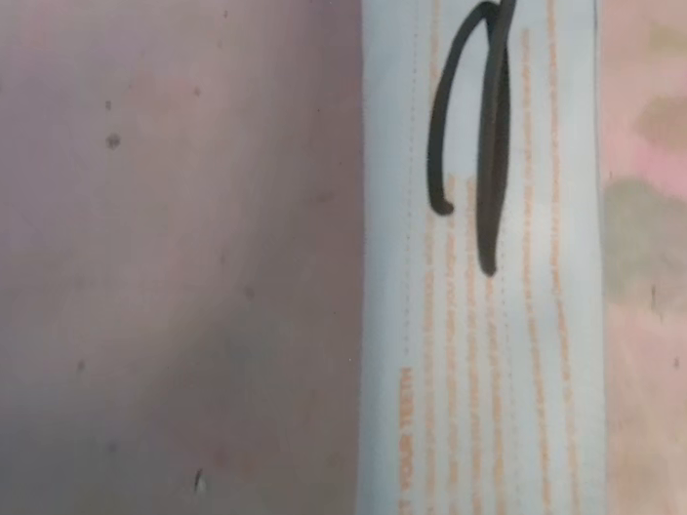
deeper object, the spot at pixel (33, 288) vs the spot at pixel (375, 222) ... The spot at pixel (33, 288).
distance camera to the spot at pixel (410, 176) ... 97 mm.
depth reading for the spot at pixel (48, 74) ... 180 mm.
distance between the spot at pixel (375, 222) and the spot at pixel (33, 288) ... 105 mm.
